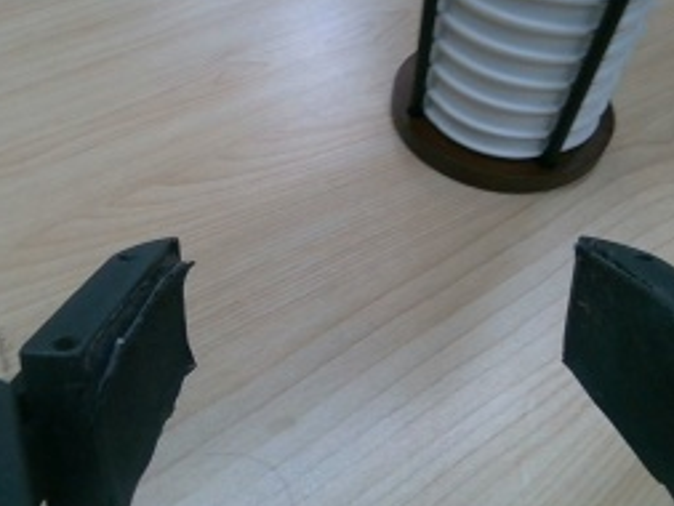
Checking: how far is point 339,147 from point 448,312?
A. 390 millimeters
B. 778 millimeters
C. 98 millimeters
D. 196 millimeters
C
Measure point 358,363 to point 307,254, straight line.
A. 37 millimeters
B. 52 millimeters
B
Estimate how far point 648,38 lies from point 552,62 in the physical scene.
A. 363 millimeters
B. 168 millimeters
B
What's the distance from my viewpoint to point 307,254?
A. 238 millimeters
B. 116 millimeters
A
